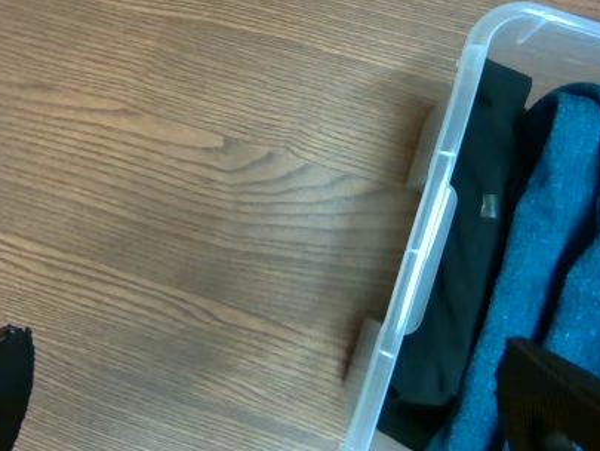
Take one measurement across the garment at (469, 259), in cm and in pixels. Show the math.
Physical size ≈ 2.8 cm
Opposite edges: (443, 252), (497, 268)
Size in the image = √((497 − 443)² + (268 − 252)²) = 56 px
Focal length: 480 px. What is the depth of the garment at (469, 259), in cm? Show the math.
Distance from the camera = focal length × physical size / size in the image = 480 × 2.8 / 56 = 24.0 cm
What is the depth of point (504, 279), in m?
0.246
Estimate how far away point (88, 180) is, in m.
0.381
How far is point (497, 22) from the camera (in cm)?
24.3
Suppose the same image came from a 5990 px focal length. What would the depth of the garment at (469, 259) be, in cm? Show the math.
Distance from the camera = focal length × physical size / size in the image = 5990 × 2.8 / 56 = 299.5 cm
